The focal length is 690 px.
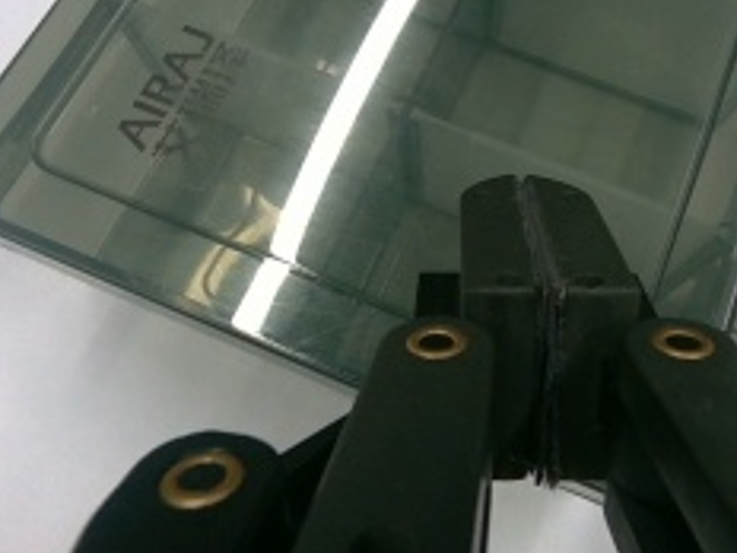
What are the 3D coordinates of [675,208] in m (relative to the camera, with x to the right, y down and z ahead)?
(0.075, -0.017, 0.159)

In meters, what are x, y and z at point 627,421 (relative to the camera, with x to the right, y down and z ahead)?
(0.031, 0.017, 0.078)

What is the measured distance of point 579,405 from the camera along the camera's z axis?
0.280 ft

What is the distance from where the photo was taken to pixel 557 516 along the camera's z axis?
0.471 ft

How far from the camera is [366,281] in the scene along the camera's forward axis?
0.160 metres

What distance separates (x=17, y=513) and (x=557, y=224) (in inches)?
5.10

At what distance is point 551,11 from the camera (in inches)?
6.09

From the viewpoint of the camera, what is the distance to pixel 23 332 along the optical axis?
0.169 metres

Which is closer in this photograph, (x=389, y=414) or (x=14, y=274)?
(x=389, y=414)

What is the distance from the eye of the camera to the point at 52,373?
0.166 metres

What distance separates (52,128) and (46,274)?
47 millimetres

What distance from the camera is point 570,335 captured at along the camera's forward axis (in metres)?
0.083

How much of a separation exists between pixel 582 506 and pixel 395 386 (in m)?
0.092

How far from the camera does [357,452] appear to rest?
63mm

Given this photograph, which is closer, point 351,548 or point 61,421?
point 351,548

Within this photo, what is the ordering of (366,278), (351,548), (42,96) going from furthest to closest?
(366,278) > (42,96) > (351,548)

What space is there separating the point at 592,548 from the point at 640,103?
0.356ft
